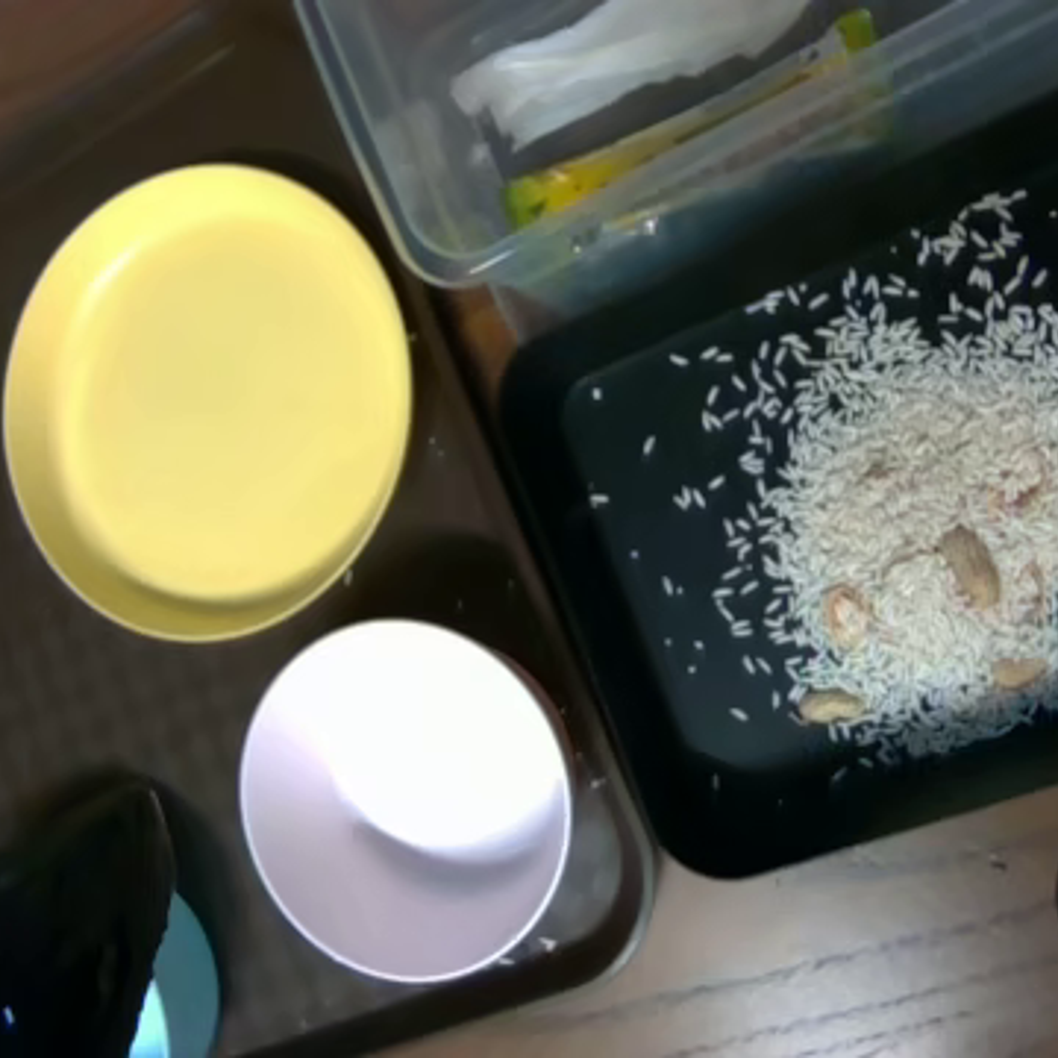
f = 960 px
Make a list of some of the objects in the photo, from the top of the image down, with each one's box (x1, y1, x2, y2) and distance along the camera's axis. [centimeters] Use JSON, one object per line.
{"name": "yellow bowl", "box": [3, 165, 411, 641], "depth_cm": 38.8}
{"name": "white bowl", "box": [241, 620, 573, 985], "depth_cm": 36.1}

